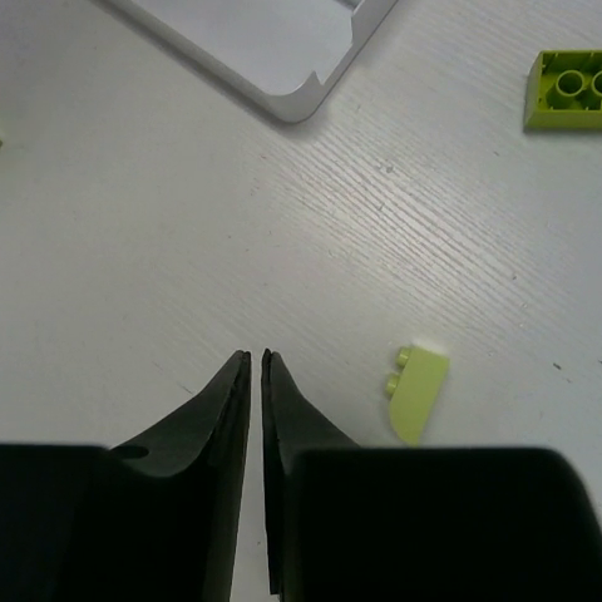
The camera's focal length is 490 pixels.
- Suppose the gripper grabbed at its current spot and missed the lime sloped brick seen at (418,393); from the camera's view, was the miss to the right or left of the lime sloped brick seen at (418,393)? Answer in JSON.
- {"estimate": "left"}
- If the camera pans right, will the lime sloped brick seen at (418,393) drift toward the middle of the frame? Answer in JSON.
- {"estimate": "yes"}
